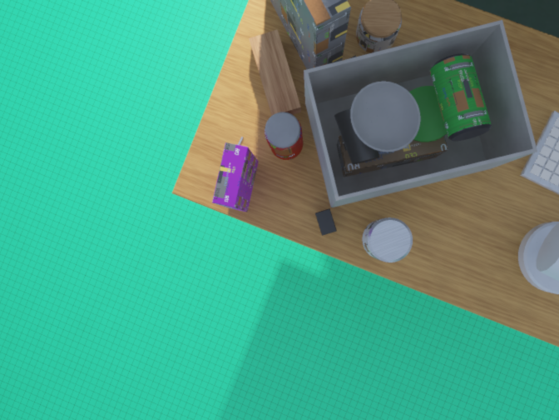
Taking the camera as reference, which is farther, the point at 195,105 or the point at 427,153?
the point at 195,105

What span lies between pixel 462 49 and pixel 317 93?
0.811 ft

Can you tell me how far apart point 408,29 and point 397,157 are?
0.276m

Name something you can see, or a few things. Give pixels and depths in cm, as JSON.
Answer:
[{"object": "jar", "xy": [284, 136], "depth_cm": 92.3}, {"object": "block", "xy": [274, 73], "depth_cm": 103.5}, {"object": "can", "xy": [388, 239], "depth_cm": 94.6}]

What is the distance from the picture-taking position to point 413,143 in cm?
95.8

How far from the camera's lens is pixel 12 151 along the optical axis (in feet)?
6.432

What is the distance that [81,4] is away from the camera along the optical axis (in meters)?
1.969

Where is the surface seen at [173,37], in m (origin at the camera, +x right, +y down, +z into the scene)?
(-0.359, -0.581, 1.946)

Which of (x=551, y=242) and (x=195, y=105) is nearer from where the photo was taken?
(x=551, y=242)

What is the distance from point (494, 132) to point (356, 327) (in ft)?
3.414

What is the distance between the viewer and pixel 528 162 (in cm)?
103.4

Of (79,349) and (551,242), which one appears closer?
(551,242)

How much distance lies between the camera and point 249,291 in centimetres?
189.4

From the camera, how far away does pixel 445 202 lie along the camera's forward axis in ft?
3.452

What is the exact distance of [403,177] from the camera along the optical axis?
105.6 cm

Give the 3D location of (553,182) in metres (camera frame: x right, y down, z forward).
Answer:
(0.491, -0.050, 1.026)

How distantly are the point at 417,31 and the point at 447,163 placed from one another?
0.253m

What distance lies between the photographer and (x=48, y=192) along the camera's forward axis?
6.388 feet
